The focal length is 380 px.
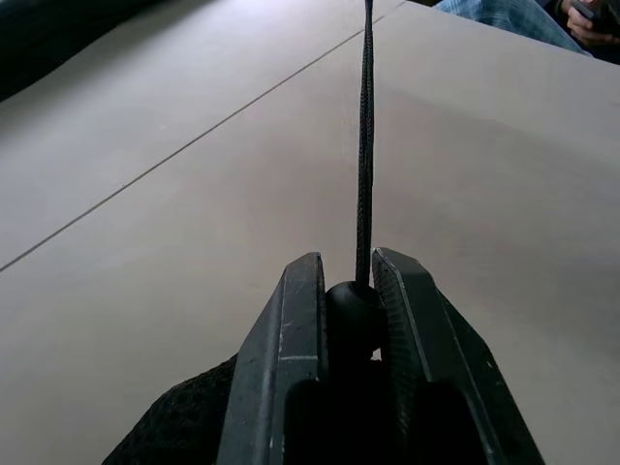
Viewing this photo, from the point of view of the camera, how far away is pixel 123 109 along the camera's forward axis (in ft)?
0.817

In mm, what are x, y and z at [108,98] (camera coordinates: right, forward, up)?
(-136, 254, 92)

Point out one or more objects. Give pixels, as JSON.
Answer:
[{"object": "round cord stopper", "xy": [353, 311]}]

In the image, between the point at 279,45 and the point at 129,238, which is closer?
the point at 129,238

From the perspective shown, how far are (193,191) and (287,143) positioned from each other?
7.5cm

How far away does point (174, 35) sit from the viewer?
0.332 metres

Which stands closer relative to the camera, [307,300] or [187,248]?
[307,300]

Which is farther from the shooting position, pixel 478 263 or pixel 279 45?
pixel 279 45

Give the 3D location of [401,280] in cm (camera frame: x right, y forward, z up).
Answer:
(1.9, 7.8, -1.0)

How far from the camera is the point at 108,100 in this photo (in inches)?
9.97

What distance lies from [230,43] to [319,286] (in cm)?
32.5

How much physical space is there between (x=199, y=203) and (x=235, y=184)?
0.026m

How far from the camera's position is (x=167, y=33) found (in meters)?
0.332

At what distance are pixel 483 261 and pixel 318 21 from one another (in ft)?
1.065

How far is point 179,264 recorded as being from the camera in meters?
0.174

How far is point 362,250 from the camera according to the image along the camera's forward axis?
98mm

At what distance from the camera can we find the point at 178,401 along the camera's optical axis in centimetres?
7.3

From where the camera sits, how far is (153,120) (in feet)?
0.809
